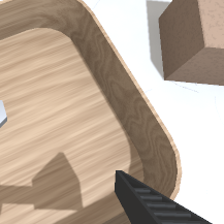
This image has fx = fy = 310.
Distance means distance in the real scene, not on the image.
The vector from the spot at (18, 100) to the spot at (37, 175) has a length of 6.6 cm.
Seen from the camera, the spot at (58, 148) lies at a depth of 26.2 cm.
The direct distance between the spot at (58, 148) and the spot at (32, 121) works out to 3.2 cm.
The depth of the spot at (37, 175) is 25.1 cm.
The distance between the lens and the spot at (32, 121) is 26.2 cm.
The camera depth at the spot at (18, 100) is 26.2 cm.
